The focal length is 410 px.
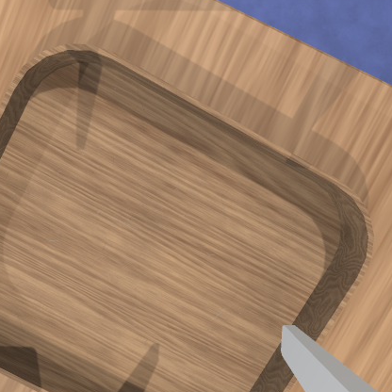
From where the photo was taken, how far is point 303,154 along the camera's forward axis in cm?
29.0

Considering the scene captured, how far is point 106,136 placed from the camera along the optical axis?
26.9 centimetres

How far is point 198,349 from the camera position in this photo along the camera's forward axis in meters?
0.293

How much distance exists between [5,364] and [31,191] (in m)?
0.114

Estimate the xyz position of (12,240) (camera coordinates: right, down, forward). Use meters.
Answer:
(-0.125, 0.030, 0.268)

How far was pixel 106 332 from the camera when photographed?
0.283 metres

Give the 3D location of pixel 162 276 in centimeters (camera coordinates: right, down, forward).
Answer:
(-2.3, 5.6, 28.4)

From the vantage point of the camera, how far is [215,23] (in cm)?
27.3

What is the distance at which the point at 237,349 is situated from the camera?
0.297m

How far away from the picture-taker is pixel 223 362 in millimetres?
297

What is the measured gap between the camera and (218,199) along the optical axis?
0.283m

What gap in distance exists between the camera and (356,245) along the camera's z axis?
275 mm

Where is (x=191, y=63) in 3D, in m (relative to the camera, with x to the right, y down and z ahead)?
(-0.003, -0.086, 0.274)
